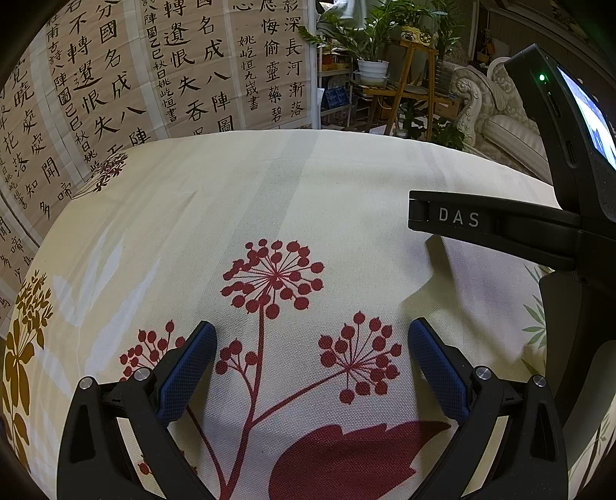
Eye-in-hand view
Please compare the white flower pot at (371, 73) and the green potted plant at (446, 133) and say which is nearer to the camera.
The white flower pot.

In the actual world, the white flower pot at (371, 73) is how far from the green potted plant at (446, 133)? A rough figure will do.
~23 inches

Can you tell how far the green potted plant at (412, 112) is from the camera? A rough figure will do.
Maybe 40 inches.

